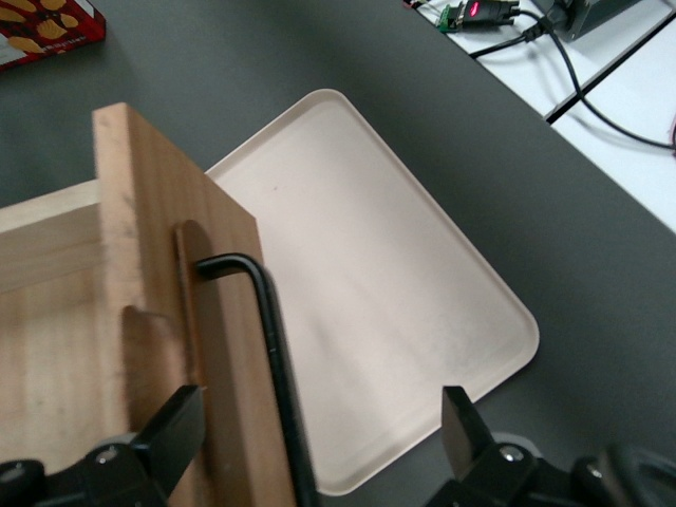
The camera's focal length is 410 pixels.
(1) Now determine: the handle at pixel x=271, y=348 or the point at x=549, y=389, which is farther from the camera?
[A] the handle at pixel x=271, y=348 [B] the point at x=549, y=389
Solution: B
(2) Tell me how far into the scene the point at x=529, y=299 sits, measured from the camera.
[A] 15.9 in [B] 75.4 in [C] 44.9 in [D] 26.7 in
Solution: A
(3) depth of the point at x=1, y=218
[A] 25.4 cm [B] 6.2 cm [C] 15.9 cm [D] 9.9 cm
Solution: A
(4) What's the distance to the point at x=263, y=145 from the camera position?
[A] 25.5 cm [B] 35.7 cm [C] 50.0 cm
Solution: C
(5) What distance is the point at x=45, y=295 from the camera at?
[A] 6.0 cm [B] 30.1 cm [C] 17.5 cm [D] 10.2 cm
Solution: B
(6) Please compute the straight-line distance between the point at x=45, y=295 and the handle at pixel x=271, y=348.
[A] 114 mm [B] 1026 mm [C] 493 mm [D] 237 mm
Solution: D
